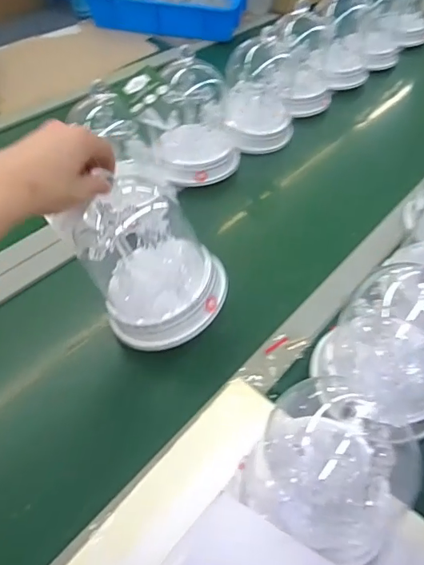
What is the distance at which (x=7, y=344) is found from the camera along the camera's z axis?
0.674 meters

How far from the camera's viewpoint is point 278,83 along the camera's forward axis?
792 mm

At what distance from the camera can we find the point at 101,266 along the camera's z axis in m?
0.574

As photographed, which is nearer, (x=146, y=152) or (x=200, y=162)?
(x=146, y=152)

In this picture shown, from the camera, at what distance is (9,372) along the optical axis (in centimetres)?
68.0

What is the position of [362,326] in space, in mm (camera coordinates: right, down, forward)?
(169, 47, 502)

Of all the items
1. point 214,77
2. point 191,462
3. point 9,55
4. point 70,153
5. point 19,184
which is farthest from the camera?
point 9,55

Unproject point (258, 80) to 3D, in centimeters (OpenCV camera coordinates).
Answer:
(8.4, -36.4, 78.1)

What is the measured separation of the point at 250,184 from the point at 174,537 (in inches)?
25.00

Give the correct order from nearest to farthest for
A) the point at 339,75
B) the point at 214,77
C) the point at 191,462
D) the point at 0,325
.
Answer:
the point at 191,462
the point at 0,325
the point at 214,77
the point at 339,75

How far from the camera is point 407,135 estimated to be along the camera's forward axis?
59.02 inches

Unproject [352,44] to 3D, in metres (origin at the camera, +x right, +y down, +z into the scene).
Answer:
(0.335, -0.570, 1.015)

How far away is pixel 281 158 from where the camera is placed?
92.8 centimetres

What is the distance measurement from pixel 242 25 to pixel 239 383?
3.655 feet

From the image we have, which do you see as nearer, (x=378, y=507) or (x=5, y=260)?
(x=378, y=507)

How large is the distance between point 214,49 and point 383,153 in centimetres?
74.5

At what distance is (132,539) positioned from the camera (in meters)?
0.452

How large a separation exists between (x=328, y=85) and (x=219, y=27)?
1.272 feet

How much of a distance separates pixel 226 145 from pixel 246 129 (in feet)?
0.315

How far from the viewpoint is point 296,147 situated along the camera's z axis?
3.084 feet

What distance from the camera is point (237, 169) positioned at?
0.846 m

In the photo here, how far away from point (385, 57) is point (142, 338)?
36.66 inches

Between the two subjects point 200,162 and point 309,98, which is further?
point 309,98
